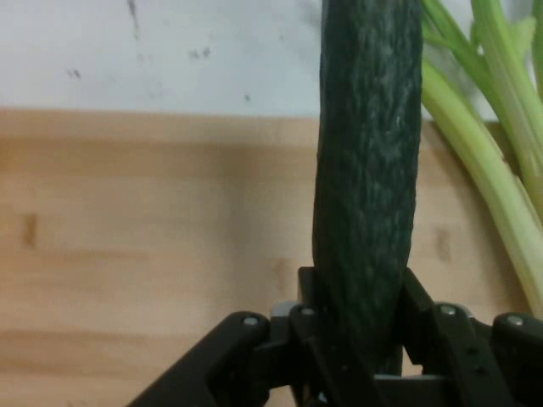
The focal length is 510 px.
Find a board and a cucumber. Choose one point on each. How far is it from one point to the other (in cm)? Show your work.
Board: pixel (153, 255), depth ≈ 31.7 cm
Cucumber: pixel (369, 187), depth ≈ 14.6 cm
Gap across the image ≈ 10.7 cm
Depth gap = 31.7 - 14.6 = 17.1 cm
Straight-line distance = √(gap across the image² + depth gap²) = √(10.7² + 17.1²) = 20.2 cm
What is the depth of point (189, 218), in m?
0.322
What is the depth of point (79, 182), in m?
0.328
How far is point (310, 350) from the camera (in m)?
0.113
